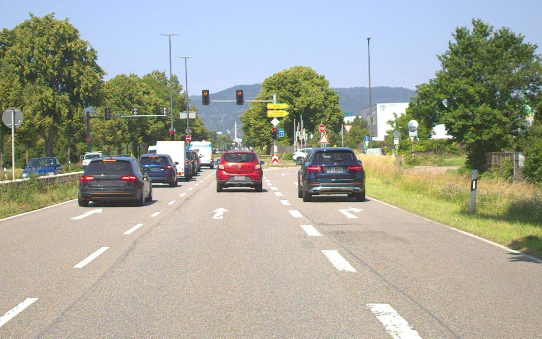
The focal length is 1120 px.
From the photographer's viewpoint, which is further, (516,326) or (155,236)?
(155,236)

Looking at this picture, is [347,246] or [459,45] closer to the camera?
[347,246]

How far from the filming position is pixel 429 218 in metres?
25.0

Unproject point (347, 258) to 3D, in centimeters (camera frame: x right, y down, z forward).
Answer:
(108, 124, 1581)

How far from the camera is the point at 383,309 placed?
1077 cm

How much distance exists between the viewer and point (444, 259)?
15.7m

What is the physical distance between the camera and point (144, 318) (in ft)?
33.0

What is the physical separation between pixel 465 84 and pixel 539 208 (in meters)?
39.3

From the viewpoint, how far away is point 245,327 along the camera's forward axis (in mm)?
9664

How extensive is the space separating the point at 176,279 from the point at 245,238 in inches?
238

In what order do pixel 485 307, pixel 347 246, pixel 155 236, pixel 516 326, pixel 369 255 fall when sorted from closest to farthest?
pixel 516 326
pixel 485 307
pixel 369 255
pixel 347 246
pixel 155 236

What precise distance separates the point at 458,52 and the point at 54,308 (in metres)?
57.8

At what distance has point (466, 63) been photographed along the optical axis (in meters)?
65.6

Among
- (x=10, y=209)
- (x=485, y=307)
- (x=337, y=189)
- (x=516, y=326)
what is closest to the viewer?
(x=516, y=326)

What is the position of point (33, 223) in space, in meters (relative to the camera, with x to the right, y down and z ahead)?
(-4.96, 1.13, 23.43)

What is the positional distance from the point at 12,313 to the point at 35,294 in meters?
1.42

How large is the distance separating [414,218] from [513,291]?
13081 millimetres

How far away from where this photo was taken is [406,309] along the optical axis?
10.8 metres

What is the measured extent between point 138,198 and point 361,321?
2134 cm

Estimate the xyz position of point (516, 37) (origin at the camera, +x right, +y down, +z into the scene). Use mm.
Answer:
(14343, -7651, 65783)

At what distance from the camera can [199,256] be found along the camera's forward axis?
16.2 metres

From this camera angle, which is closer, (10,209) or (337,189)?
(10,209)

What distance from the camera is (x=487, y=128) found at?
66.2 meters
